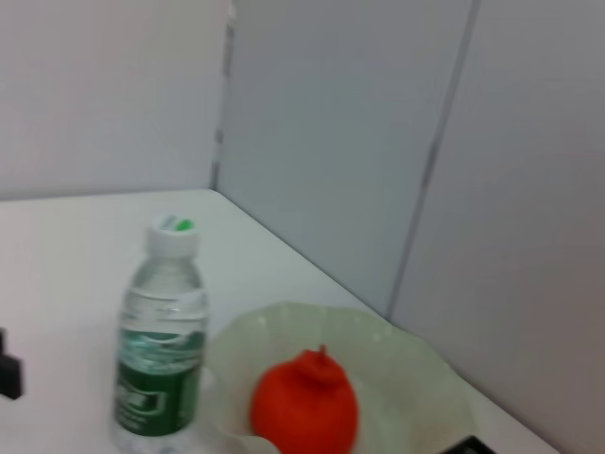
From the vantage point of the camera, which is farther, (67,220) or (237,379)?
(67,220)

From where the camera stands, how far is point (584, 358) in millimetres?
487

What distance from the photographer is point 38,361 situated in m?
0.493

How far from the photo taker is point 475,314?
567 mm

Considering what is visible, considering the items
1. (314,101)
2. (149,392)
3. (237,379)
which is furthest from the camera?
(314,101)

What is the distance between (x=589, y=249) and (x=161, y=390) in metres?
0.353

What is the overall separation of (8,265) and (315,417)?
1.287ft

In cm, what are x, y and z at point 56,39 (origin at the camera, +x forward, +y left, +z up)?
(71.9, 31.4, 23.6)

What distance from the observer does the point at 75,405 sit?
0.454 meters

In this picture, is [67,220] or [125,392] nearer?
[125,392]

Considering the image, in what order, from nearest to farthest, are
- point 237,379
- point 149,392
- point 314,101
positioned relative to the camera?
point 149,392 → point 237,379 → point 314,101

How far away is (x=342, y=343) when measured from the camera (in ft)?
1.776

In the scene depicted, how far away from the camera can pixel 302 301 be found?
66.9 cm

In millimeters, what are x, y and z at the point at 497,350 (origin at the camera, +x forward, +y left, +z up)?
(552, -181, -117)

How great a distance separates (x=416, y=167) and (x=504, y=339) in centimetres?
19.4

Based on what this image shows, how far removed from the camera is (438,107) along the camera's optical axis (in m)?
0.579

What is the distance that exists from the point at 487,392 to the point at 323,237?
276 mm

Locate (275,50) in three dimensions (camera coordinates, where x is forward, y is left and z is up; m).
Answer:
(0.780, 0.045, 0.242)

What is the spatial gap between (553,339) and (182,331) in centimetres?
32.5

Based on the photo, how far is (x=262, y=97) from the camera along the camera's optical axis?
0.816m

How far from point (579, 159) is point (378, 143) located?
228mm

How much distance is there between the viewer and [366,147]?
66.4cm
